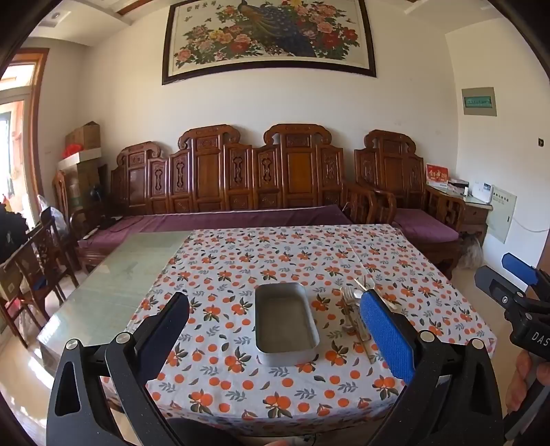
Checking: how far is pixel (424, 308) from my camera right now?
About 45.1 cm.
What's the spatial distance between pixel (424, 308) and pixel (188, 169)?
About 170.8 cm.
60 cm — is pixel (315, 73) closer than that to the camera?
No.
